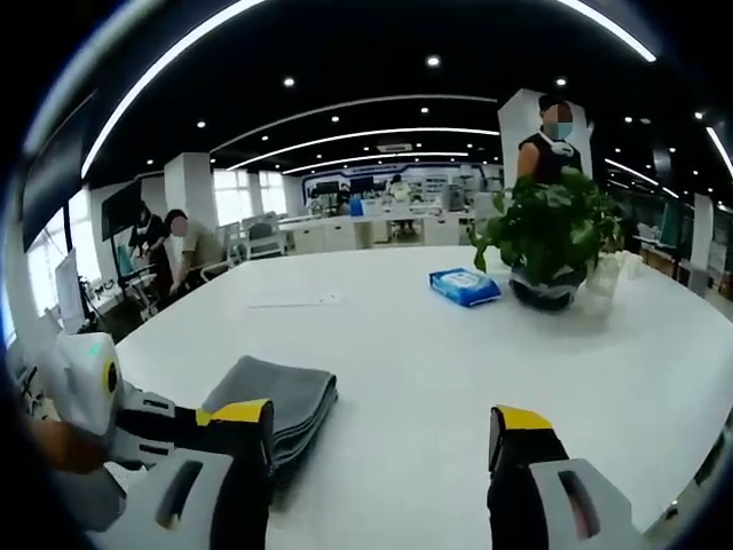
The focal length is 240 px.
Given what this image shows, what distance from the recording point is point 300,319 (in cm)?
52.4

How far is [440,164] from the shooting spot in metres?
5.35

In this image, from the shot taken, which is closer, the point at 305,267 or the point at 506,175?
the point at 305,267

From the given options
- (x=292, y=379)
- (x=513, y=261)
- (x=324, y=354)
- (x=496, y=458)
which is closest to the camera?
(x=496, y=458)

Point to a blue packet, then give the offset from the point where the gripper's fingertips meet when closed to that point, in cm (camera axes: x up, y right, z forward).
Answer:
(463, 287), offset (6.8, 18.5, 39.4)

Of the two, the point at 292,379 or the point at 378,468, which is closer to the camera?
the point at 378,468

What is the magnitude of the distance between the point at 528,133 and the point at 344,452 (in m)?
3.64

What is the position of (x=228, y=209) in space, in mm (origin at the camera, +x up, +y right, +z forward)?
(1762, -3112, 4179)

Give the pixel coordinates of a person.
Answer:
(551, 138)

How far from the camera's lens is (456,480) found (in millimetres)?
170

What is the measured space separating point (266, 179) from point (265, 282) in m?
5.67

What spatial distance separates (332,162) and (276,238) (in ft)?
12.19

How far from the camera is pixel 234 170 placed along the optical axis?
4193 millimetres

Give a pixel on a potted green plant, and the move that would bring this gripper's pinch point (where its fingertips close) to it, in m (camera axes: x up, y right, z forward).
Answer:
[550,246], offset (0.142, 0.317, 0.238)

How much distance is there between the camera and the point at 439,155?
17.111ft

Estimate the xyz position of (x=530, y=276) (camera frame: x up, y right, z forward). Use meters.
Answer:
(0.033, 0.312, 0.418)

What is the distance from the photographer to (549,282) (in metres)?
0.40

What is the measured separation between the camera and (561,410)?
0.21m

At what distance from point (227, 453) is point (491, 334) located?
0.43 m

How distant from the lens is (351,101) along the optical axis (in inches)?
111.11
